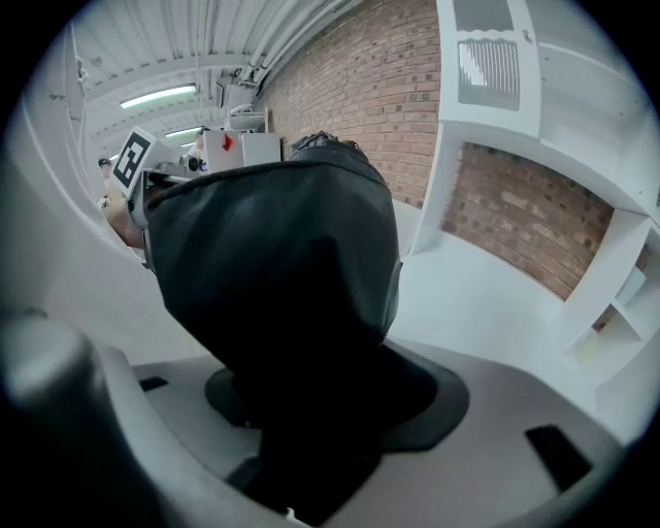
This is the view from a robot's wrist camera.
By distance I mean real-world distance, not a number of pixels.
The straight-line distance between the spot at (435, 210) and the spot at (432, 292) is 344 millimeters.
The depth of the spot at (432, 292) is 425 millimeters.
The scene depth at the spot at (436, 266) is 533 millimeters.
Depth-wise, the spot at (268, 140) exceeds the spot at (443, 281) by 1185 millimeters.
The spot at (443, 292) appears at a camera distance of 423 millimeters.
Taking the spot at (435, 210) as the reference, the spot at (263, 154) is farther away by 1151 millimeters.
